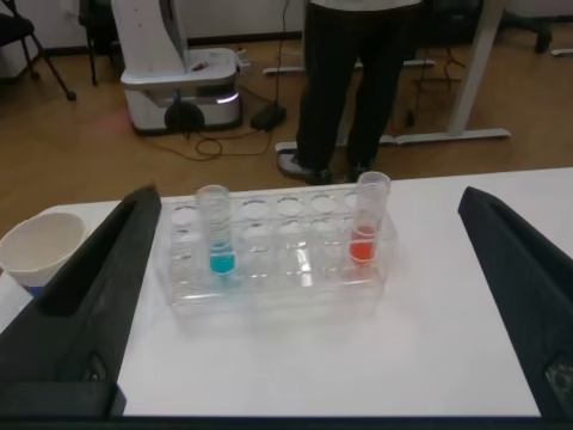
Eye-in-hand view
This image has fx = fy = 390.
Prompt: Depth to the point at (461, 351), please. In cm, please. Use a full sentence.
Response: The point at (461, 351) has a depth from the camera of 35.9 centimeters.

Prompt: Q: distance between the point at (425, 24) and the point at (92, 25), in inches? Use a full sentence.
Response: The point at (425, 24) and the point at (92, 25) are 89.8 inches apart.

